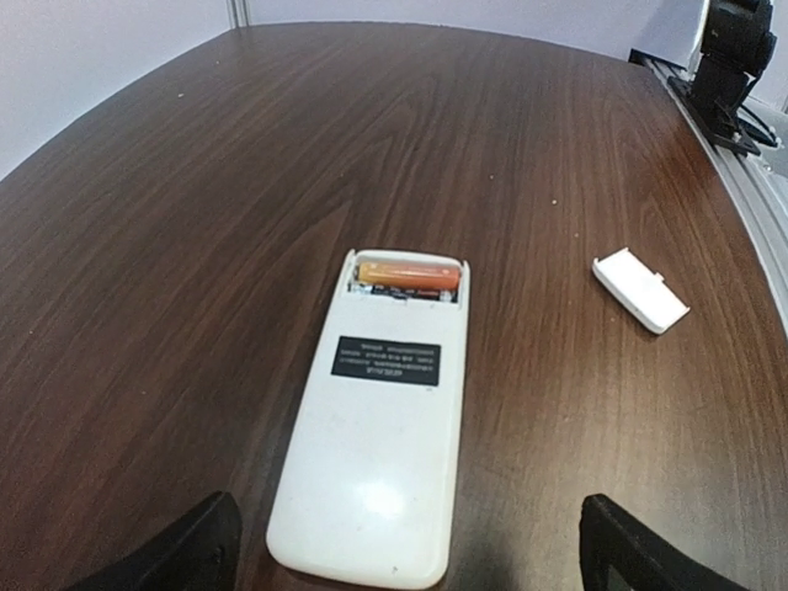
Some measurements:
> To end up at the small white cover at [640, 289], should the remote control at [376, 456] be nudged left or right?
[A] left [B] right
B
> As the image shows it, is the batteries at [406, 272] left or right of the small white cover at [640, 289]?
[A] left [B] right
A
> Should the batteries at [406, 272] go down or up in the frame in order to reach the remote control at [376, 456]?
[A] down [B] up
A
